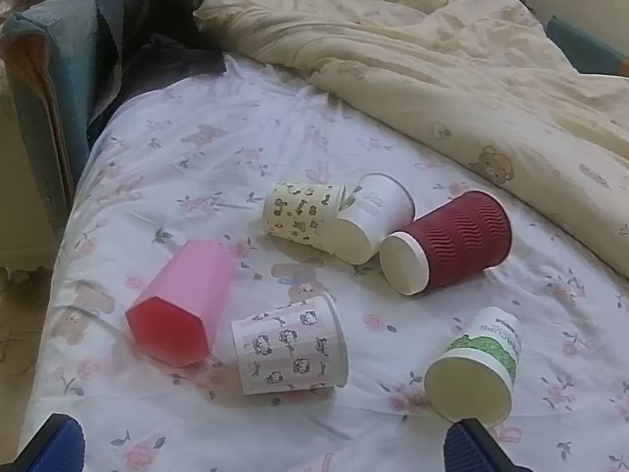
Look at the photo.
Question: If this photo were rotated a full 360 degrees, would the cartoon-print paper cup near column 288, row 348 end up to the left or right of the ribbed dark red cup near column 466, row 236?
Answer: Left

Question: Which way would you flick the cartoon-print paper cup near column 288, row 348, right or left from the camera's view, to shrink its gap to the ribbed dark red cup near column 466, row 236?
Answer: Right

